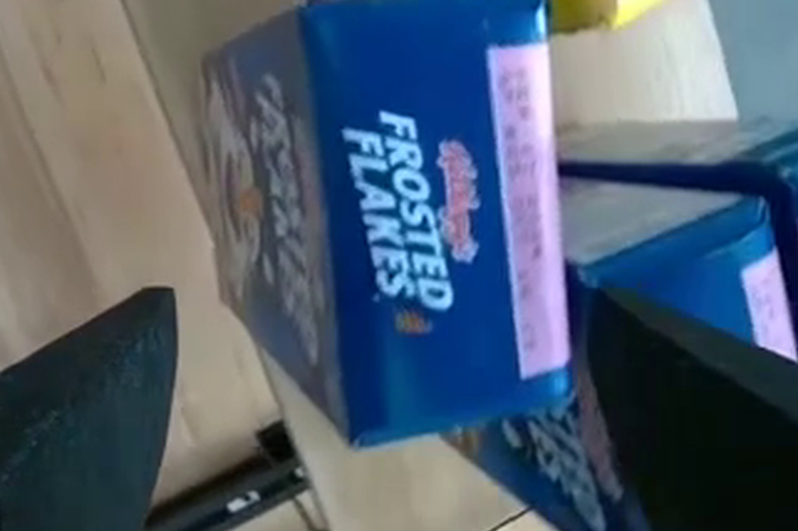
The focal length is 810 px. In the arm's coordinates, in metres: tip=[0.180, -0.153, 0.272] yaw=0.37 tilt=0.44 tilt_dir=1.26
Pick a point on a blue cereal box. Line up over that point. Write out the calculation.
Blue cereal box: pixel (412, 217)
Spot straight below the gripper: (344, 293)
Offset right in the image ≈ 0.010 m
Offset up in the image ≈ 0.012 m
Image right, in the arm's axes = (cos(yaw), sin(yaw)) = (cos(0.37), sin(0.37)) = (0.932, 0.362)
Image up, in the arm's axes = (-sin(yaw), cos(yaw)) = (-0.362, 0.932)
Move = offset right × image right + offset up × image up = 0.010 × (0.932, 0.362) + 0.012 × (-0.362, 0.932) = (0.005, 0.015) m
Target = tip + move = (0.180, -0.153) + (0.005, 0.015) = (0.185, -0.138) m
Length of the move = √(0.005² + 0.015²) = 0.016 m
Lined up before the move (within 0.02 m)? 0.016 < 0.02, so yes
